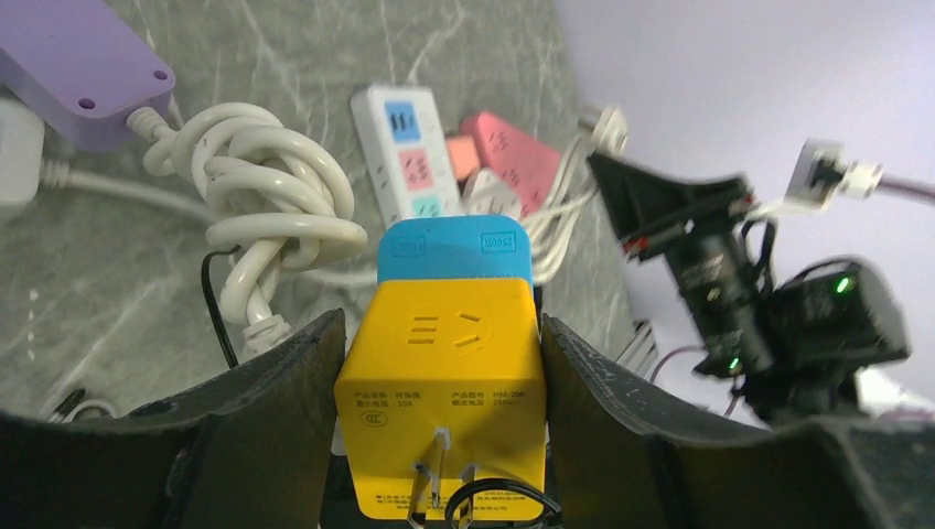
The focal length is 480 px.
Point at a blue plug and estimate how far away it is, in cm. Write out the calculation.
Location: (452, 250)
Opposite edges: (379, 248), (529, 250)
Apparent size = √((529 - 379)² + (250 - 248)²) = 150 px
True size ≈ 6.4 cm
Depth = focal length · true size / apparent size = 480 · 6.4 / 150 = 20.5 cm
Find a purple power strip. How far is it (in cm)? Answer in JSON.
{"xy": [79, 57], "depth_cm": 21.1}
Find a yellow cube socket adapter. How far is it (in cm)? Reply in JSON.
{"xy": [445, 386], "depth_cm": 12.7}
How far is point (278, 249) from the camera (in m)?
0.161
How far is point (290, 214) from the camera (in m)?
0.158
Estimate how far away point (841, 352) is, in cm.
30.8
